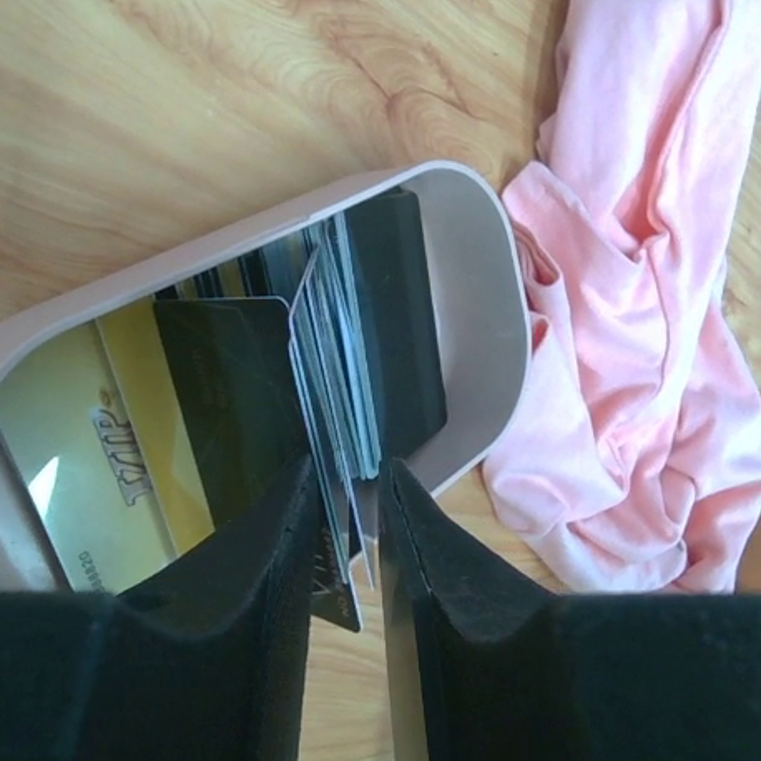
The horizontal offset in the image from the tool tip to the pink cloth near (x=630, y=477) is 140 mm right.
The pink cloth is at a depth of 363 mm.
